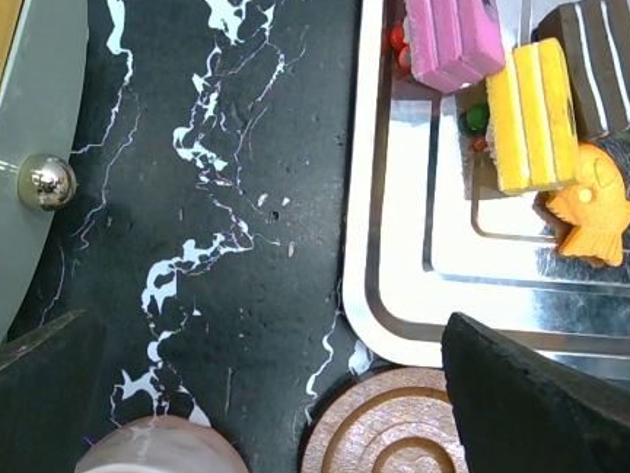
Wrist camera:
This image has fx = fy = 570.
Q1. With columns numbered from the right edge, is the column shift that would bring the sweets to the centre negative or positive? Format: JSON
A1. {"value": "positive"}

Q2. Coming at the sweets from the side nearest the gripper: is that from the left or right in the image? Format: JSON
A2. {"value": "left"}

